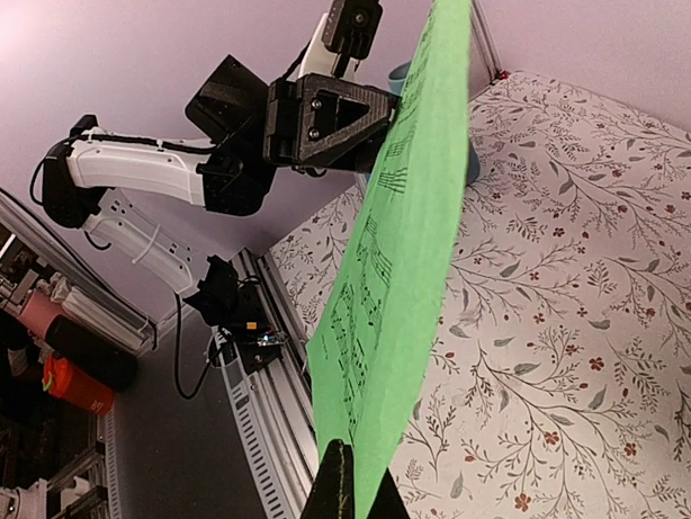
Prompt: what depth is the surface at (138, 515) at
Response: 50.7cm

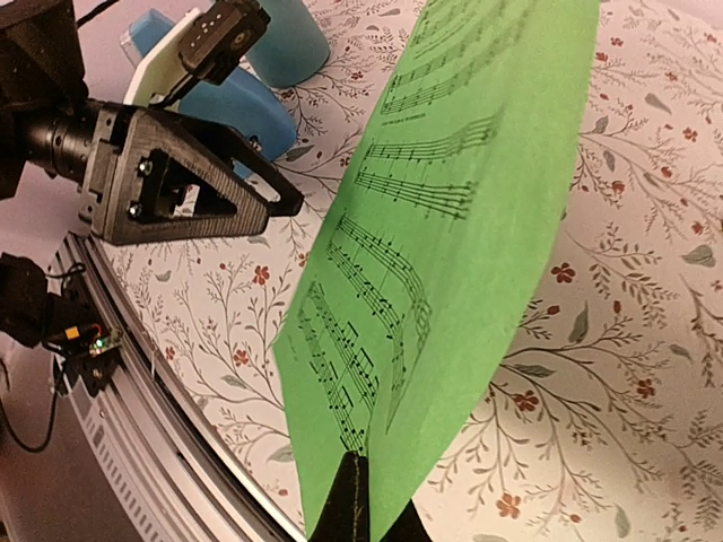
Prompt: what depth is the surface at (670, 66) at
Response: 28.0cm

